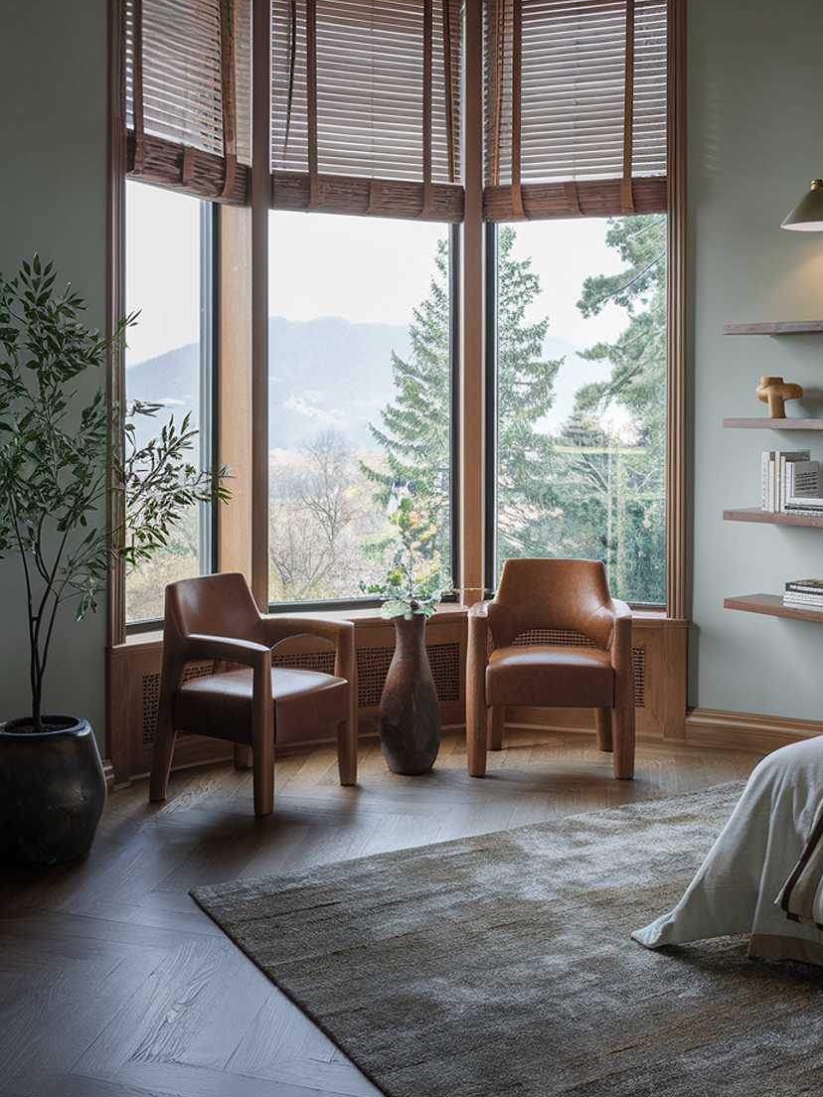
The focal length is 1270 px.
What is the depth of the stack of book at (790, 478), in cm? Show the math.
Opposite edges: (783, 451), (783, 513)
True size ~ 24.7 cm
Size in the image = 513 - 451 = 62 px
Distance from the camera = focal length * true size / size in the image = 1270 * 24.7 / 62 = 506.0 cm
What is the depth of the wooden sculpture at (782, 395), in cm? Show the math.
Opposite edges: (756, 395), (803, 395)
True size ~ 19.0 cm
Size in the image = 803 - 756 = 47 px
Distance from the camera = focal length * true size / size in the image = 1270 * 19.0 / 47 = 513.4 cm
